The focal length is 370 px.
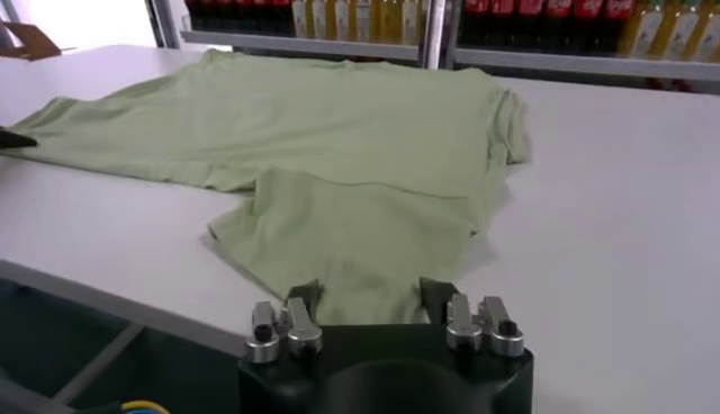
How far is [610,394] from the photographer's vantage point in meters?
0.192

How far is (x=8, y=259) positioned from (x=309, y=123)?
1.004 ft

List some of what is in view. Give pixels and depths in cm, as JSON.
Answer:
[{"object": "shirt", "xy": [294, 125], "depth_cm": 45.4}]

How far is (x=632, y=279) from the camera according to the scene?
10.17 inches

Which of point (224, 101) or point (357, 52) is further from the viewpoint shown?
point (357, 52)

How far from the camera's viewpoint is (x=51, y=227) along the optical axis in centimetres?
29.1

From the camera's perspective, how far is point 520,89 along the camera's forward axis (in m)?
0.583

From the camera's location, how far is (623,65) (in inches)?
39.04

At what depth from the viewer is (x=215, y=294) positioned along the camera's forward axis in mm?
236

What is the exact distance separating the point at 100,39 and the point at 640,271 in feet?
9.794

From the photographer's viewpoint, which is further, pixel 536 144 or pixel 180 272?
pixel 536 144

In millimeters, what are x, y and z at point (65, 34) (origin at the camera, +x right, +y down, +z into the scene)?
(-1915, -1136, 2378)

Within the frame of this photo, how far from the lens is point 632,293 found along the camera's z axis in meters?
0.248

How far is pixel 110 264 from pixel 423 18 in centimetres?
106.2

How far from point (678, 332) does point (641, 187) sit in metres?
0.182

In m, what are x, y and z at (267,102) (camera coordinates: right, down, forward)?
(-0.135, -0.151, 0.517)

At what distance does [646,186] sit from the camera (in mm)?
358
